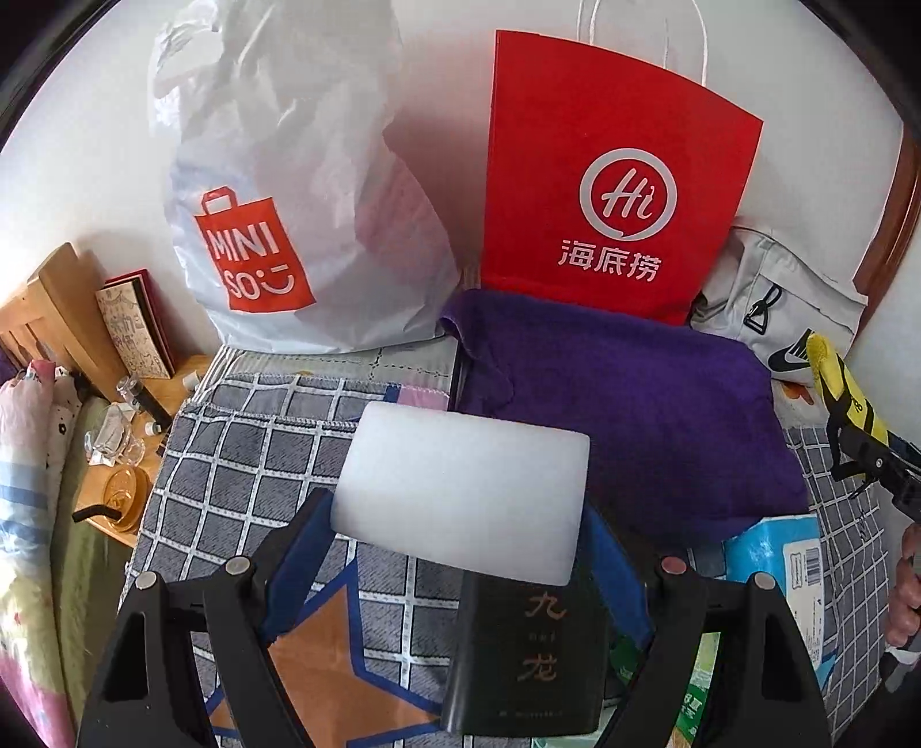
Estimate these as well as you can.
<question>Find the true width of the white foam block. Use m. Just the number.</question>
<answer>0.048</answer>
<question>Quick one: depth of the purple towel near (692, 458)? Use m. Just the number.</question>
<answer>0.259</answer>
